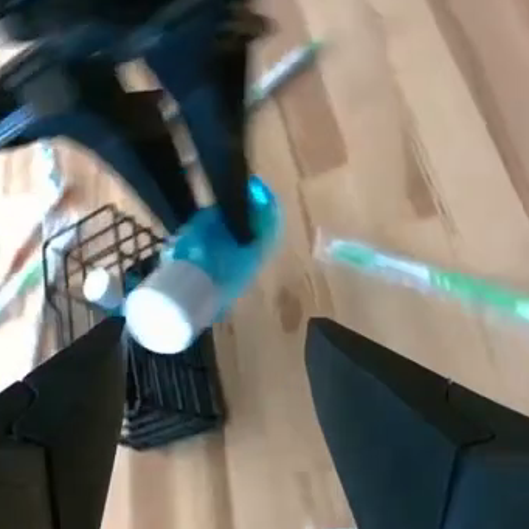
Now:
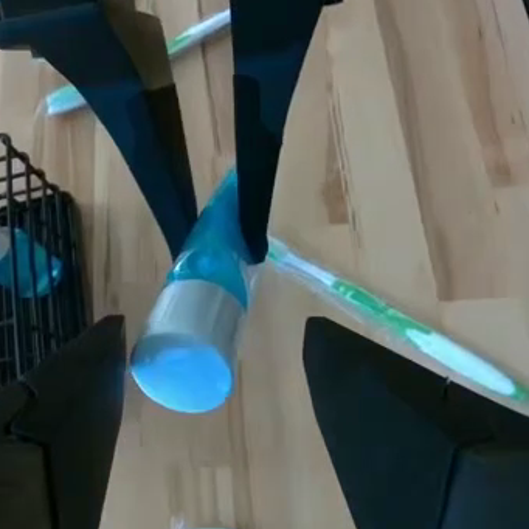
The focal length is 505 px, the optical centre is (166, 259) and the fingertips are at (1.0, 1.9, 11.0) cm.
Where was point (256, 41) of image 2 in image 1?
[180, 88]
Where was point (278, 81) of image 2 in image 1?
[201, 112]
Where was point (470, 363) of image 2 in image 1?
out of view
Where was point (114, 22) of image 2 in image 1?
[103, 99]
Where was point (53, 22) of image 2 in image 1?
[64, 114]
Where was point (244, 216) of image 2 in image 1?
[224, 210]
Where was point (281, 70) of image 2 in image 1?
[200, 104]
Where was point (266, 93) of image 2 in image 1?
[195, 122]
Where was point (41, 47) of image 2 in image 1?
[66, 128]
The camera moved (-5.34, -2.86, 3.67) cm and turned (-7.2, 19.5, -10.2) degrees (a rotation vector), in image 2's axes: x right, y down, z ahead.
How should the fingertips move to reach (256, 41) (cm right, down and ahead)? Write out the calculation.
Same point in image 1: (180, 88)
Lens distortion: small
Without the rotation = (180, 88) rotated by (7.2, -19.5, 10.2) degrees = (40, -6)
Disparity in x = 40 - 256 = -216 px
Pixels from centre = 40 - 166 = -126 px
Depth = (focal length * move right - pixels from centre * move ahead) / disparity = (505 * (-5.34) - (-126) * 3.67) / (-216) = (-2696.7 - (-462.42)) / (-216) = -2234.28 / (-216) = 10.3 cm
Right of the camera = (x - centre x) * depth / focal length = (256 - 166) * 10.3 / 505 = 1.8 cm
Down from the camera = (y - centre y) * depth / focal length = (41 - 259) * 10.3 / 505 = -4.4 cm
Offset = (right, down, depth) - fingertips = (1.8, -4.4, 10.3) - (1.0, 1.9, 11.0) = (0.8, -6.3, -0.7) cm
Between the fingers? no
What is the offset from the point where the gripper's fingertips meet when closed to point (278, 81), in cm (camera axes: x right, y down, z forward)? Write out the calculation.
Same point in image 1: (201, 112)
Lens distortion: small
Without the rotation = (201, 112) rotated by (7.2, -19.5, 10.2) degrees = (58, 28)
Disparity in x = 58 - 278 = -220 px
Pixels from centre = 58 - 166 = -108 px
Depth = (focal length * move right - pixels from centre * move ahead) / disparity = (505 * (-5.34) - (-108) * 3.67) / (-220) = (-2696.7 - (-396.36)) / (-220) = -2300.34 / (-220) = 10.5 cm
Right of the camera = (x - centre x) * depth / focal length = (278 - 166) * 10.5 / 505 = 2.3 cm
Down from the camera = (y - centre y) * depth / focal length = (81 - 259) * 10.5 / 505 = -3.7 cm
Offset = (right, down, depth) - fingertips = (2.3, -3.7, 10.5) - (1.0, 1.9, 11.0) = (1.3, -5.6, -0.5) cm
Between the fingers? no
